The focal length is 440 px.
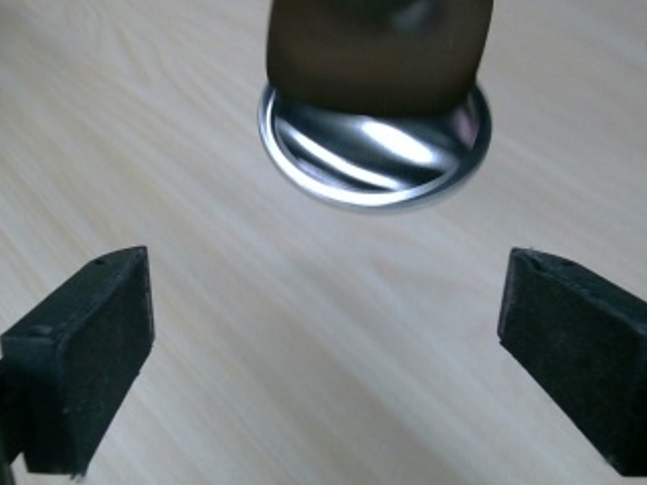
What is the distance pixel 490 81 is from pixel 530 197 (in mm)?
92

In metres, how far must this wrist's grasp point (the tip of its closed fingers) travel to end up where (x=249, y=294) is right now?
0.13

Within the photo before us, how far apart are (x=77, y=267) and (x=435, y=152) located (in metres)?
0.22

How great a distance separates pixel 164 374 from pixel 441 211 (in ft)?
0.57

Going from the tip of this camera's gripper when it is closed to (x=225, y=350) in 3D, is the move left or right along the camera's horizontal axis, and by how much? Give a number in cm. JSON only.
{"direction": "left", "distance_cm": 4.9}

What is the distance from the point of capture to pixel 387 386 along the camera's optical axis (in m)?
0.22

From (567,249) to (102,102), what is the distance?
30.7 centimetres

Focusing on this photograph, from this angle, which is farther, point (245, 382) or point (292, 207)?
point (292, 207)

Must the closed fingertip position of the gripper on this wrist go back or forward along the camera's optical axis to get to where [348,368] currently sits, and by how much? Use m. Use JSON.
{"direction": "forward", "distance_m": 0.106}

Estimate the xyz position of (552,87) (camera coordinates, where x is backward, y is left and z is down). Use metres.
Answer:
(-0.308, -0.154, -0.104)

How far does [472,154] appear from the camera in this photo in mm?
278

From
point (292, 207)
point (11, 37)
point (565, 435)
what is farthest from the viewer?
point (11, 37)

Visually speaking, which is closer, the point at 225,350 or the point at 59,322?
the point at 59,322

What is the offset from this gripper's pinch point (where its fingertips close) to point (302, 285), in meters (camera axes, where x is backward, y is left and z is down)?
(-0.122, 0.011, 0.017)

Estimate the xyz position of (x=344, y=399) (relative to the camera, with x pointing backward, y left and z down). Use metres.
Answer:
(-0.213, -0.010, 0.075)

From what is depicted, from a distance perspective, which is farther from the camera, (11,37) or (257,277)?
(11,37)

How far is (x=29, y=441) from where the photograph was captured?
62 mm

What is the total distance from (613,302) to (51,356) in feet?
0.29

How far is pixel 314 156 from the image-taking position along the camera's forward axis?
0.894 feet

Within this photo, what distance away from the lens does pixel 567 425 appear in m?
0.21

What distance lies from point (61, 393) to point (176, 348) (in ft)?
0.54

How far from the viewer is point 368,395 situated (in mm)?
214

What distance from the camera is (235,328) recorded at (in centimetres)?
22.4

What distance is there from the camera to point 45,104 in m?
0.29

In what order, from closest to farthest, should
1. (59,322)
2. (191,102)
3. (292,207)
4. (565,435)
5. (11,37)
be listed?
(59,322)
(565,435)
(292,207)
(191,102)
(11,37)

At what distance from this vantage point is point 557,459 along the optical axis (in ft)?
0.68

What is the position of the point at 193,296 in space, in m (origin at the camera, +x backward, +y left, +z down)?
(-0.230, 0.070, 0.029)
